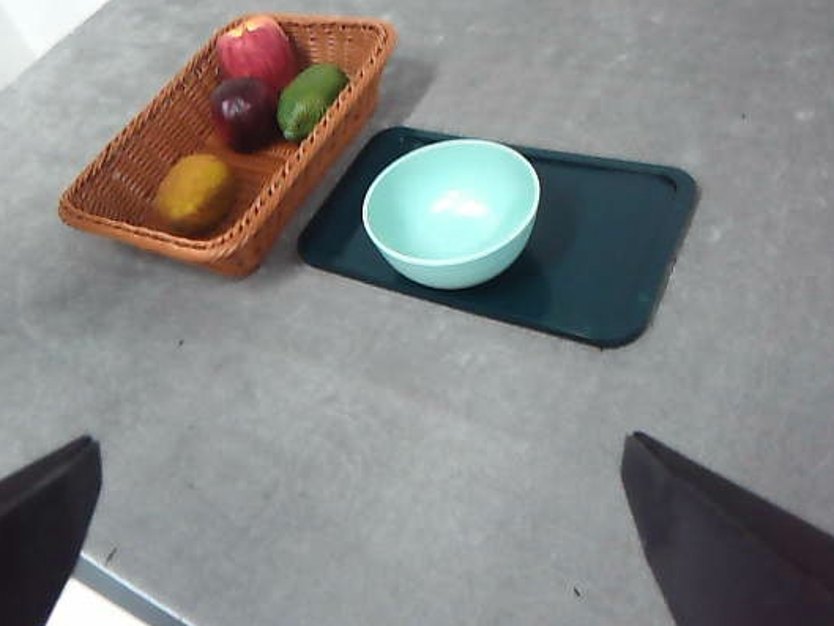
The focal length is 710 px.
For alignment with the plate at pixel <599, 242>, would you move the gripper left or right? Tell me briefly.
For the plate at pixel <599, 242>, it's right.

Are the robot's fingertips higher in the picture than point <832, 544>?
Yes.

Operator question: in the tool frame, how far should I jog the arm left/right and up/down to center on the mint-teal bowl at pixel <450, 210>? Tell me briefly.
You'd move 6.7 cm to the right and 6.8 cm down.

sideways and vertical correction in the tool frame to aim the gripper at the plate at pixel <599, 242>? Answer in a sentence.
The gripper should go 16.7 cm to the right and 7.9 cm down.

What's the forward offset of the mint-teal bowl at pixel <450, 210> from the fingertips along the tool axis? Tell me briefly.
Approx. 41.5 cm.

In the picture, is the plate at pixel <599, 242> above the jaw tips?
Yes.

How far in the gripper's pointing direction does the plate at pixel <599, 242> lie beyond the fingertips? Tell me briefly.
37.0 cm more.

